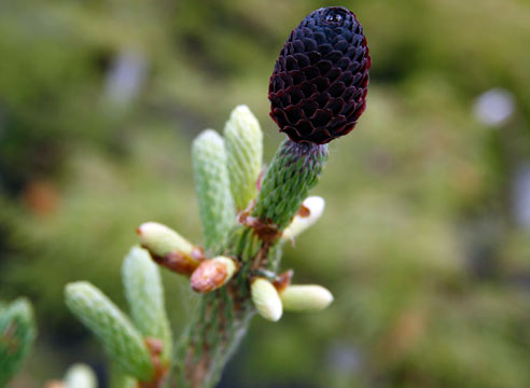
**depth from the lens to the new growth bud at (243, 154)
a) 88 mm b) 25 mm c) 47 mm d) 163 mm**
d)

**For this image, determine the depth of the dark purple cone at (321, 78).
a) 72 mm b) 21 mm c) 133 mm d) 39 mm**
c)

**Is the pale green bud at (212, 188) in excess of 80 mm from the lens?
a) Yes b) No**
a)

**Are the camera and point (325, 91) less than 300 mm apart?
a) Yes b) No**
a)

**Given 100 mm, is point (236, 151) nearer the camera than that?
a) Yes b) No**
b)

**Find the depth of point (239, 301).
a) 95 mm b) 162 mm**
b)

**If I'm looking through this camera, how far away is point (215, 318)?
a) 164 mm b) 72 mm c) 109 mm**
a)

